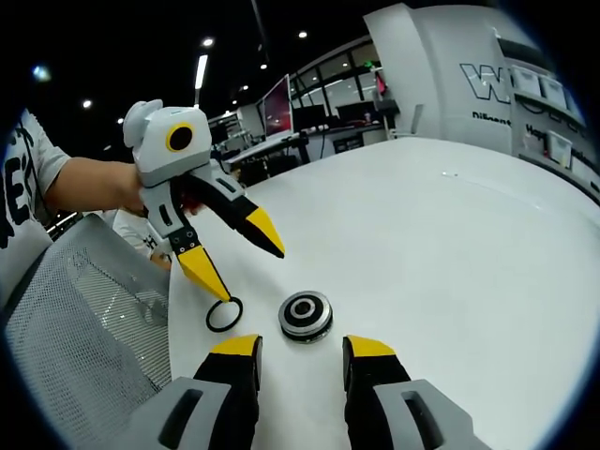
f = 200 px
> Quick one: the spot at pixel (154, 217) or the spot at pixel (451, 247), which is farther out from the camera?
The spot at pixel (451, 247)
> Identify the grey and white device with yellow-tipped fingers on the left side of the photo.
It is a hand-held gripper.
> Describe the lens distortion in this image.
Wide-angle, fisheye-like distortion with dark corners.
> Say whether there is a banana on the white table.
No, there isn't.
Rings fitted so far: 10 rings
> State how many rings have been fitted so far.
10 rings have been fitted so far.
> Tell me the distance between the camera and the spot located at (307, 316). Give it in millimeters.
138mm
